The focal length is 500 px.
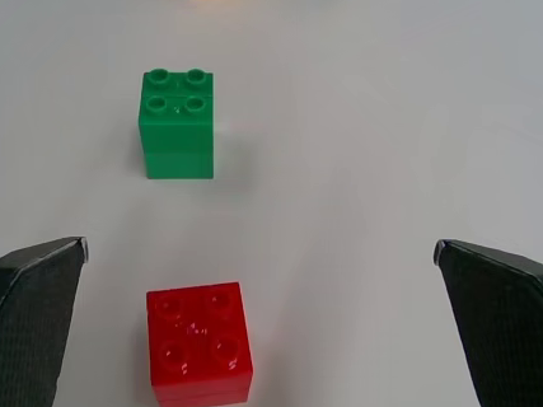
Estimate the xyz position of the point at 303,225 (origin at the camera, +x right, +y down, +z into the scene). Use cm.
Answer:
(1.3, 0.9, 21.5)

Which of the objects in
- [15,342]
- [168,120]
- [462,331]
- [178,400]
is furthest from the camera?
[168,120]

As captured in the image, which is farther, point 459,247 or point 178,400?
point 178,400

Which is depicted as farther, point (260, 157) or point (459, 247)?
point (260, 157)

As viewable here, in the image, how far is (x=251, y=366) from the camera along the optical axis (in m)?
0.143

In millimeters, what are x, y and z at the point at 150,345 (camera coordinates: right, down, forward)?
(-35, 41, 143)

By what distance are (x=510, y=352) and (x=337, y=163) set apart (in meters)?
0.162

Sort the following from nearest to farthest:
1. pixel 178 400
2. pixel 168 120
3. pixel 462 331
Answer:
pixel 462 331
pixel 178 400
pixel 168 120

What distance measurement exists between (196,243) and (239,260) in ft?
0.064

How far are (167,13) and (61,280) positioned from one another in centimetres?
24.3

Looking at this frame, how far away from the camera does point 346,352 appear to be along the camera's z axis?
0.182 meters

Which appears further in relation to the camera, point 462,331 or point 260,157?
point 260,157

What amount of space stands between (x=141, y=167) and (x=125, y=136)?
0.069ft

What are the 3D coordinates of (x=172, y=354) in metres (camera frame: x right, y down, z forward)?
(-0.029, 0.044, 0.142)

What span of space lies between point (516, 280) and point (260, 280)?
128 millimetres

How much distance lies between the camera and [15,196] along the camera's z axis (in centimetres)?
21.2

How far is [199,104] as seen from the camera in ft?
0.668

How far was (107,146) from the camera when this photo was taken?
0.232m

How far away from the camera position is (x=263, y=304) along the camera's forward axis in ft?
0.629

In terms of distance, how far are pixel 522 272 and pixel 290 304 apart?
122mm

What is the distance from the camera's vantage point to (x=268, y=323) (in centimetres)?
18.7

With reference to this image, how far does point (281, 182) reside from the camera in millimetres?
227

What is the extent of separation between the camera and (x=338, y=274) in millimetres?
201
